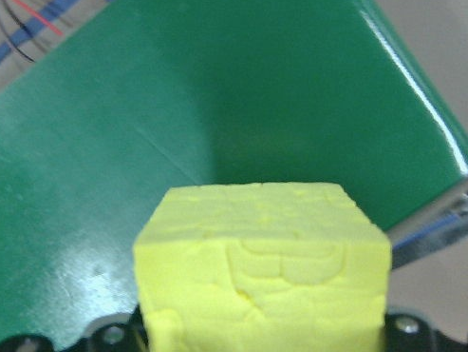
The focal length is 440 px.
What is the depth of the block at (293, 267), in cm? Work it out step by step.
Real size ≈ 6.2 cm
Edge pixels: (135, 267), (389, 267)
Size in the image = 389 - 135 = 254 px
Depth = focal length · real size / size in the image = 440 · 6.2 / 254 = 10.7 cm
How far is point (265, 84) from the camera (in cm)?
18.7
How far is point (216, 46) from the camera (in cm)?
18.7
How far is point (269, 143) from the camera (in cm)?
19.0
